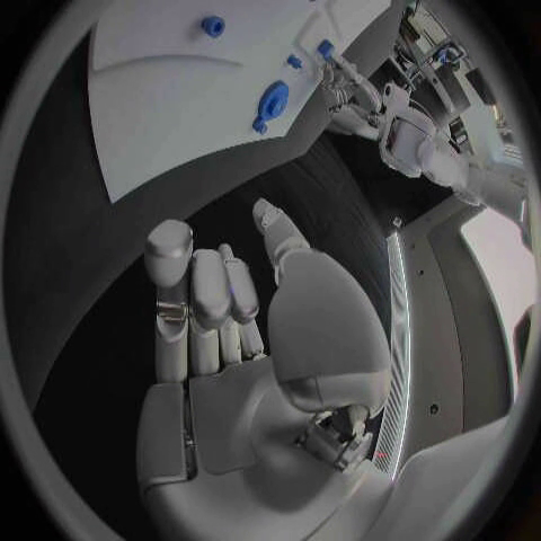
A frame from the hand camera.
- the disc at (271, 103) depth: 0.185 m
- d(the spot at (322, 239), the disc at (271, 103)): 0.982 m
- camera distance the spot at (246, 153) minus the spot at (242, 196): -0.516 m
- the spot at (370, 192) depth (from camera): 2.096 m
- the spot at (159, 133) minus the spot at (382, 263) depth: -1.580 m
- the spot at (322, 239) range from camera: 1.075 m
